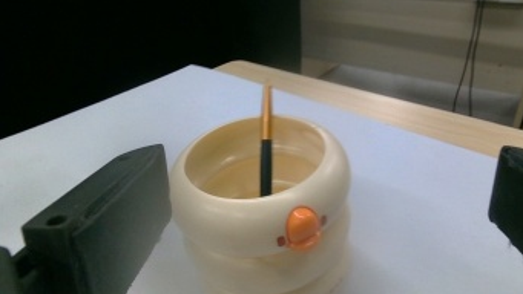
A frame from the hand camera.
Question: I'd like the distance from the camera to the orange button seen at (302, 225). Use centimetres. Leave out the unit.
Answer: 15.0

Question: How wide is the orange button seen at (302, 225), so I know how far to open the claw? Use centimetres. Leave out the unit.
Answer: 1.5

